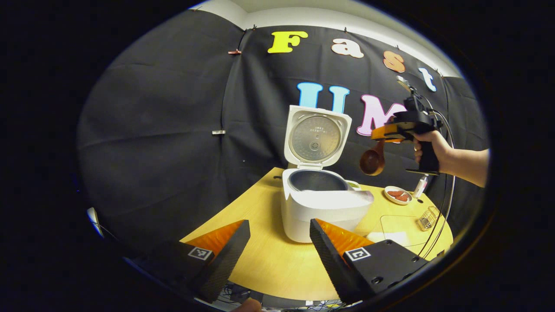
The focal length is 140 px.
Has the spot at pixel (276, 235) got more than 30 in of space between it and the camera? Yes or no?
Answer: no
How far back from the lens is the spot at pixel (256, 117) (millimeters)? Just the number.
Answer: 882
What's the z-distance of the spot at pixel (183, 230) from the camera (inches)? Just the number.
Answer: 25.6
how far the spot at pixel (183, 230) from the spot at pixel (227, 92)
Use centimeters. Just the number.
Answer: 112.0
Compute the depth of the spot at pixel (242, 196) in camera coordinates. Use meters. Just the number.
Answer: 0.574
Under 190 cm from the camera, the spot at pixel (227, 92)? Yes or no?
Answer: yes
